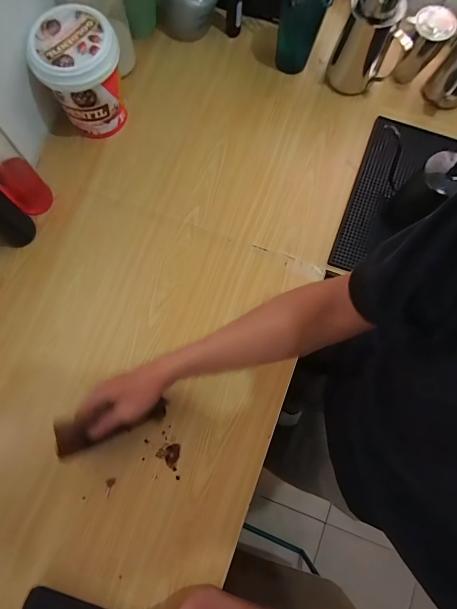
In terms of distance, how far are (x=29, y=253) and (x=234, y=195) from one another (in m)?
0.378

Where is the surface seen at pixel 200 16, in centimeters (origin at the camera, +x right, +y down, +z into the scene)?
(-5.5, -51.0, 63.0)

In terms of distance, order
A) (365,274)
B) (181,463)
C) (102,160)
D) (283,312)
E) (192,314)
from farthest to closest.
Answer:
(102,160)
(192,314)
(181,463)
(283,312)
(365,274)

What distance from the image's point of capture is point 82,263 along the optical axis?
1.738 feet

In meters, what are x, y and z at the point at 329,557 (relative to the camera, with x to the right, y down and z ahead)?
(0.389, 0.988, 1.161)

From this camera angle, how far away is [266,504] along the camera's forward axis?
125.5 cm

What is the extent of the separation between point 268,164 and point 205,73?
21.8cm

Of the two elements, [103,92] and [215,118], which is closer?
[103,92]

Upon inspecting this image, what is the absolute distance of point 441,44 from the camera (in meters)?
0.595

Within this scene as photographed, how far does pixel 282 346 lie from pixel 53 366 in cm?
36.0

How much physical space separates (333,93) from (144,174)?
37.3 centimetres

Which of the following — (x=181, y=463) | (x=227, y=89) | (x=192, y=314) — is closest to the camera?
(x=181, y=463)

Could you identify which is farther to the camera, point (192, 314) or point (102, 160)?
point (102, 160)

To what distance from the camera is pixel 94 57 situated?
0.487 m

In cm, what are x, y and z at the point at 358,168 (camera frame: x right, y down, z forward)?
(22.8, -23.7, 61.8)

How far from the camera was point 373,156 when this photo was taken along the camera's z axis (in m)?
0.615

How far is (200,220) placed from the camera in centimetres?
57.0

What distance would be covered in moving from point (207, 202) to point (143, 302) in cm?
22.0

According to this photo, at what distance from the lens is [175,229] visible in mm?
557

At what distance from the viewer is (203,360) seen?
0.405 metres

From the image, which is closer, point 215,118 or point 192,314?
point 192,314

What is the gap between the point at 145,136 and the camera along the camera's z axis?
2.072 ft

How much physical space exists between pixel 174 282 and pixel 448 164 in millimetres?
435
